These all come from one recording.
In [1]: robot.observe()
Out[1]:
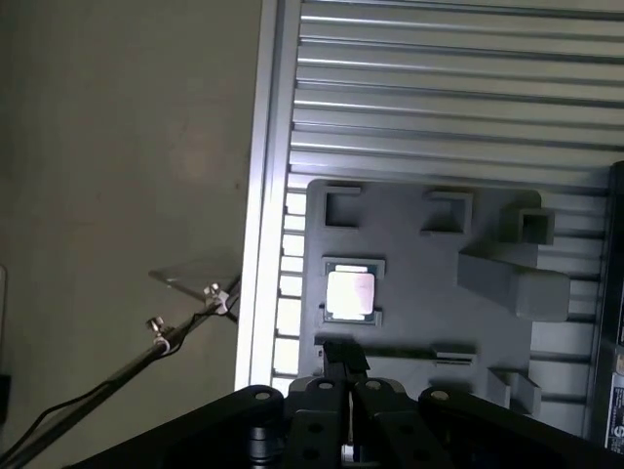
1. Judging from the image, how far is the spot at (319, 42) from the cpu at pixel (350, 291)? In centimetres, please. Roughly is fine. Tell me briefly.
approx 23 cm
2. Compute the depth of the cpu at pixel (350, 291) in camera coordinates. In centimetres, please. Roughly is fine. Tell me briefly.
Approximately 34 cm.
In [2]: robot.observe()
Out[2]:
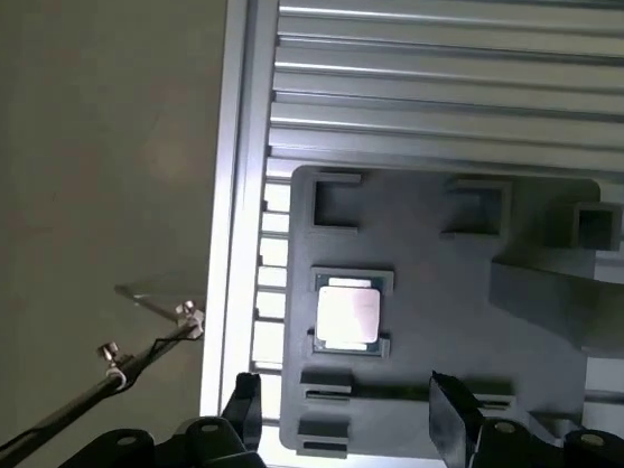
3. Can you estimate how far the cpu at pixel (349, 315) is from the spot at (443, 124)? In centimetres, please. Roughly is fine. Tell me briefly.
About 15 cm apart.
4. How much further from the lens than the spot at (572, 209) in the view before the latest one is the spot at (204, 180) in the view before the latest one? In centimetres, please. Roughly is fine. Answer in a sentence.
The gap is 88 cm.
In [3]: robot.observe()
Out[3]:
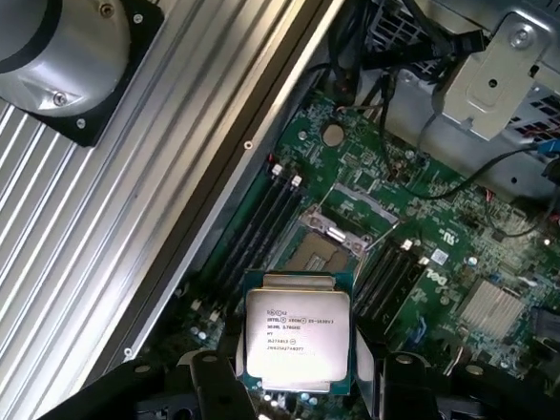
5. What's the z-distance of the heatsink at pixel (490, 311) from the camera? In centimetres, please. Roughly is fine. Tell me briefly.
About 34 cm.
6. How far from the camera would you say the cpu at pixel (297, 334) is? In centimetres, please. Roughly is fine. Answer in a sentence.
It's 14 cm away.
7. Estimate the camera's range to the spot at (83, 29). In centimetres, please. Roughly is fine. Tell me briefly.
About 32 cm.
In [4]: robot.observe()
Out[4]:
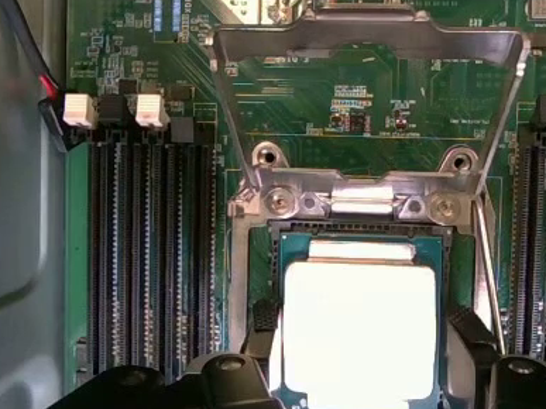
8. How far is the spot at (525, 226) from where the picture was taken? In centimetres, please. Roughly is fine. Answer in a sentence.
The depth is 15 cm.
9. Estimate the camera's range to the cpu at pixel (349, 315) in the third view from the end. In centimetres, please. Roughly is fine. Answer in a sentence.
The camera is 30 cm from the cpu at pixel (349, 315) in the third view from the end.
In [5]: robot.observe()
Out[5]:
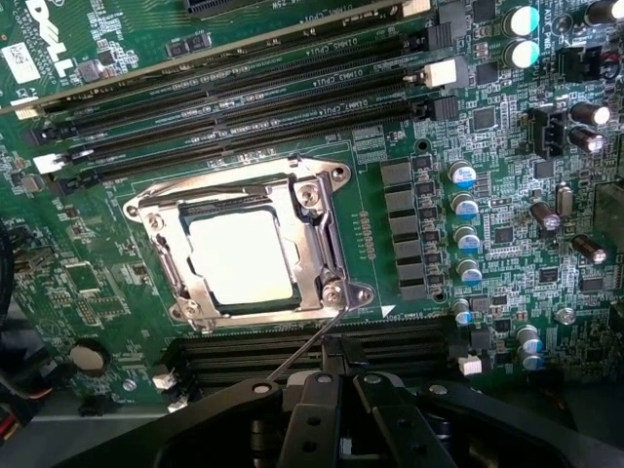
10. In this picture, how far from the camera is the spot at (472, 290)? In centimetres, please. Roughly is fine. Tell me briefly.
Somewhere near 16 cm.
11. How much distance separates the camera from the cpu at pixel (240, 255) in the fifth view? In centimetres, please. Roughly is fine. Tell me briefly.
17 cm from the camera.
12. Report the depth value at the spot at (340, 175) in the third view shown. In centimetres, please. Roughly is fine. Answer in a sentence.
It's about 36 cm away.
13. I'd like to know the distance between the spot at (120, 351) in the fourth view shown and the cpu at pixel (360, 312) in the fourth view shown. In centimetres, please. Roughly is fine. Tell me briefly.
About 8 cm, straight-line.
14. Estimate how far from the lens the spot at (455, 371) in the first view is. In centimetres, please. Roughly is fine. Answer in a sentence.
I'd estimate 36 cm.
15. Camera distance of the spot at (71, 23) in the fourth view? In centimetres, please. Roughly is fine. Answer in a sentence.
The camera is 17 cm from the spot at (71, 23) in the fourth view.
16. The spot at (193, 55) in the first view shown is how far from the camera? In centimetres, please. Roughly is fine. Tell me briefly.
Approximately 123 cm.
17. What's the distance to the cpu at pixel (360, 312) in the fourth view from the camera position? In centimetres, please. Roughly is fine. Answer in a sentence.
That's 16 cm.
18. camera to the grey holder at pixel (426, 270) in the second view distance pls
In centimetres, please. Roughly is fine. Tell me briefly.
Estimated at 31 cm.
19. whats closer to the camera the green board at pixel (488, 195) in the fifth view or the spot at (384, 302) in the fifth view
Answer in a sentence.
The green board at pixel (488, 195) in the fifth view is closest.
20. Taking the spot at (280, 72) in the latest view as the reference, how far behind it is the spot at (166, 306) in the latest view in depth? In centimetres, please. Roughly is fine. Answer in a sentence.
I'd say 6 cm.
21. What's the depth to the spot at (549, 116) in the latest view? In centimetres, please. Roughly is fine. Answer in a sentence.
The camera is 12 cm from the spot at (549, 116) in the latest view.
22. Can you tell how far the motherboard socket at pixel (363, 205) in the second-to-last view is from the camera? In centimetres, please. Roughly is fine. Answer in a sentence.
It's about 16 cm away.
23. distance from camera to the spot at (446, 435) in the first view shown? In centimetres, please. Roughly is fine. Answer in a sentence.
It's 10 cm away.
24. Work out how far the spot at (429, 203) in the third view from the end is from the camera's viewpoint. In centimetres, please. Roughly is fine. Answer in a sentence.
It's roughly 36 cm from the lens.
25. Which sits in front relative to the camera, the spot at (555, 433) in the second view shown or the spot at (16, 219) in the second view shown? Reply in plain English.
Looks like the spot at (555, 433) in the second view shown.
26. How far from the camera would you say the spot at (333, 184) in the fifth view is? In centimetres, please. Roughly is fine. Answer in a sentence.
It's 15 cm away.
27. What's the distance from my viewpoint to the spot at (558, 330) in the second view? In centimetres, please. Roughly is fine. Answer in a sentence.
The spot at (558, 330) in the second view sits about 20 cm away.
